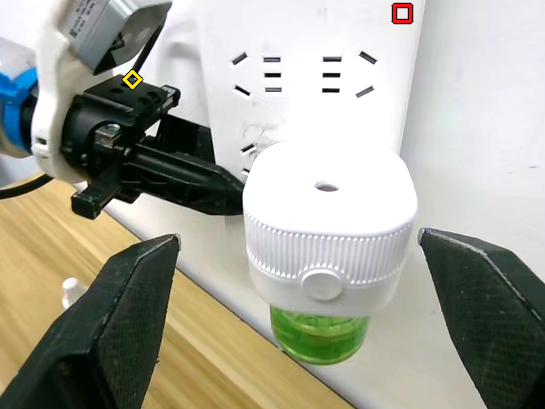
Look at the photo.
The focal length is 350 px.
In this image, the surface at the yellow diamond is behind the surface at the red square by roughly 3 inches.
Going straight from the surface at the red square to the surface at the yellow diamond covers 5 inches.
